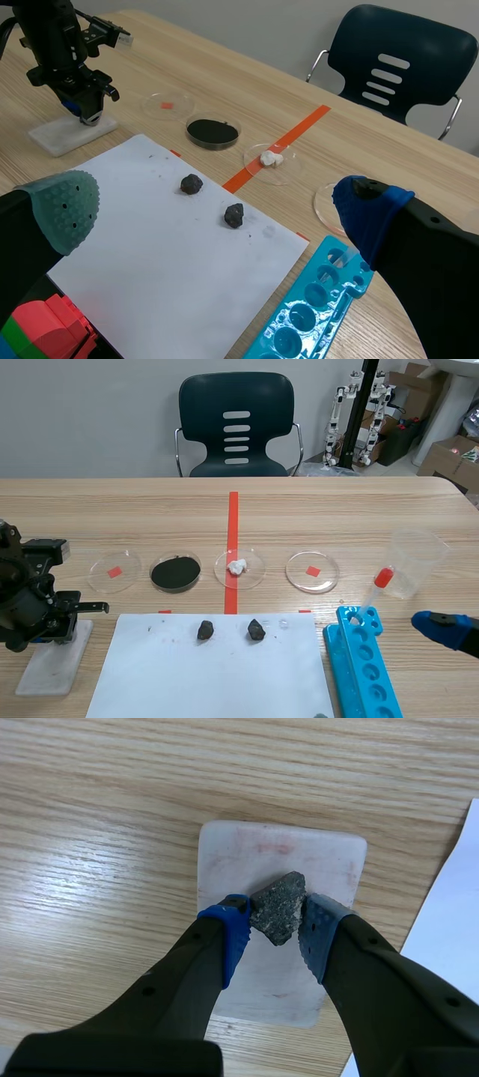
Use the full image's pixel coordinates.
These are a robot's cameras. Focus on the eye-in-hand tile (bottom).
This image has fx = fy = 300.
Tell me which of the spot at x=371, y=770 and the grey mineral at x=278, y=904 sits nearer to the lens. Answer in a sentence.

In the depth comparison of the spot at x=371, y=770 and the grey mineral at x=278, y=904, the closer one is the spot at x=371, y=770.

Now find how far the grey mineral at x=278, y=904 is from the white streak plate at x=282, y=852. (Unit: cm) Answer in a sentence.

distance from the white streak plate at x=282, y=852 to the grey mineral at x=278, y=904 is roughly 2.5 centimeters

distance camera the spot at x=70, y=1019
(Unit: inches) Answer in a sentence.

From the viewpoint of this photo, the spot at x=70, y=1019 is 7.7 inches away.

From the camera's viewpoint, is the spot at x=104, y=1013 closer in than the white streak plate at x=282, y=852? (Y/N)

Y

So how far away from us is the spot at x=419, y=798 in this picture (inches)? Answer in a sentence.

In this image, the depth of the spot at x=419, y=798 is roughly 4.3 inches.

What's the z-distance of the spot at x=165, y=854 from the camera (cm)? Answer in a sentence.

The z-distance from the camera to the spot at x=165, y=854 is 13.2 centimeters.

